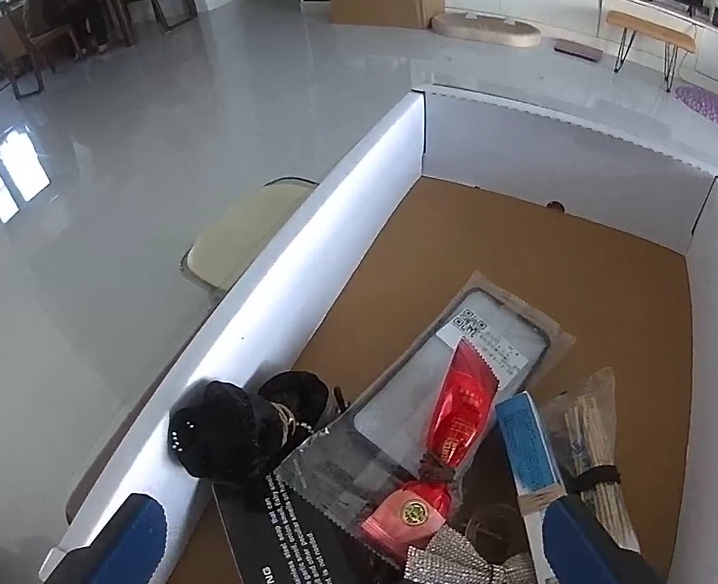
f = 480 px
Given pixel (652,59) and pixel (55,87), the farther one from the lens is pixel (55,87).
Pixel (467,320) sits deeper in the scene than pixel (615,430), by 0.05m.
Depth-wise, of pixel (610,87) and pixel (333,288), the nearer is pixel (333,288).
